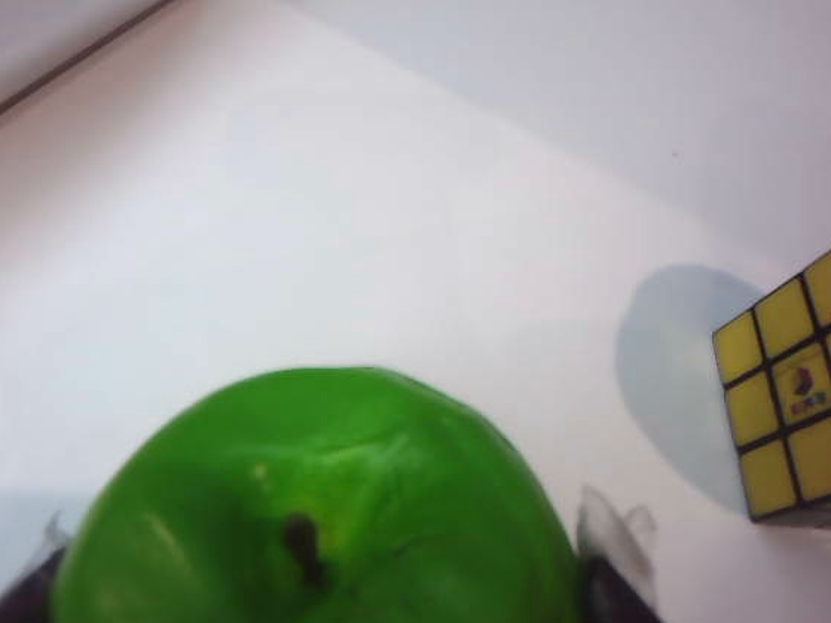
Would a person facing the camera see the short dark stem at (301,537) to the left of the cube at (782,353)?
no
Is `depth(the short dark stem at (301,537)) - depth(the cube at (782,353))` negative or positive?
negative
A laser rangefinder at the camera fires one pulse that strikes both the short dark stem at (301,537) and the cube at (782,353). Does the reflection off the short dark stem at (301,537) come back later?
no
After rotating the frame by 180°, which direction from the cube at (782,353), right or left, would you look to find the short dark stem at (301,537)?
right
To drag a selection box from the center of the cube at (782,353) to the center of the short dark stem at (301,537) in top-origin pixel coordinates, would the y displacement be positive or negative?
positive
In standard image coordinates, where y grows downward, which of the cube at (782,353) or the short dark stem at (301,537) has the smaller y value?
the cube
